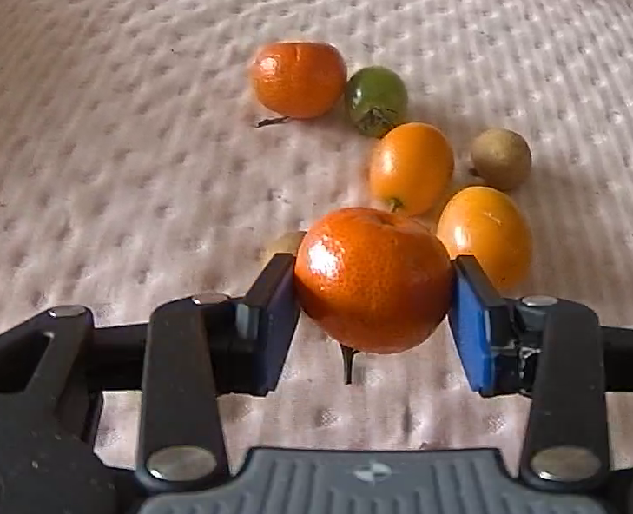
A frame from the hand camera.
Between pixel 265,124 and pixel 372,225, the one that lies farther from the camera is pixel 265,124.
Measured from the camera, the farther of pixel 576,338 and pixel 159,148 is pixel 159,148.
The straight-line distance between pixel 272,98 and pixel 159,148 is 0.051 m.
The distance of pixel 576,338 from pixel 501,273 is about 0.111 m.
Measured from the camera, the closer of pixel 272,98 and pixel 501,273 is pixel 501,273.
